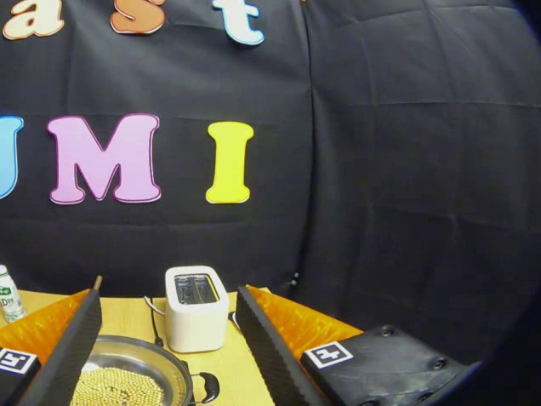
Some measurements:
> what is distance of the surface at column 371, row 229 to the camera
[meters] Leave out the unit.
0.95
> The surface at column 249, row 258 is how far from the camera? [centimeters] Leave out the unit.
104
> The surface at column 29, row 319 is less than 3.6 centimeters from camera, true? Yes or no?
No
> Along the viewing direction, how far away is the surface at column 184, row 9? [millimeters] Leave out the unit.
769
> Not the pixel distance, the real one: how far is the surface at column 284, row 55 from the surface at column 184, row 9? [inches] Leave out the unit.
18
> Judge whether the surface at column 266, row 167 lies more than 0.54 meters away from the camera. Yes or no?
Yes
